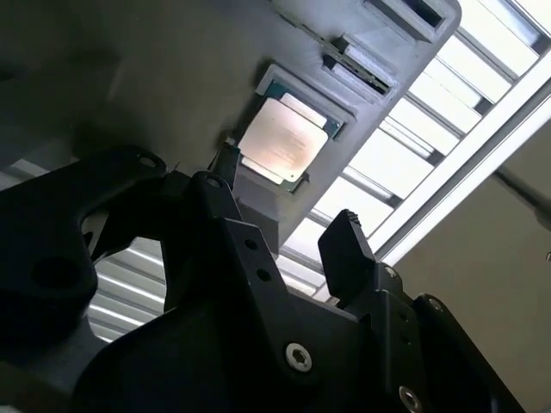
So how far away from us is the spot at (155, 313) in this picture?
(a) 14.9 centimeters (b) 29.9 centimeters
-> (b)
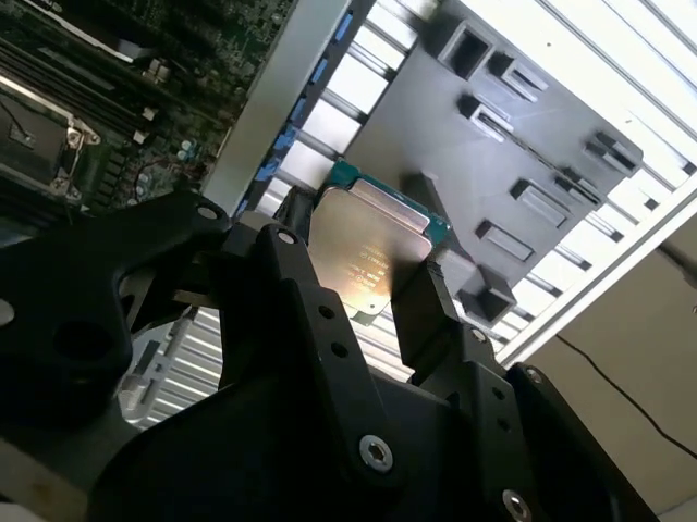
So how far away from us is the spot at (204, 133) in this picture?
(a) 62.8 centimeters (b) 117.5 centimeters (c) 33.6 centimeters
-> (c)
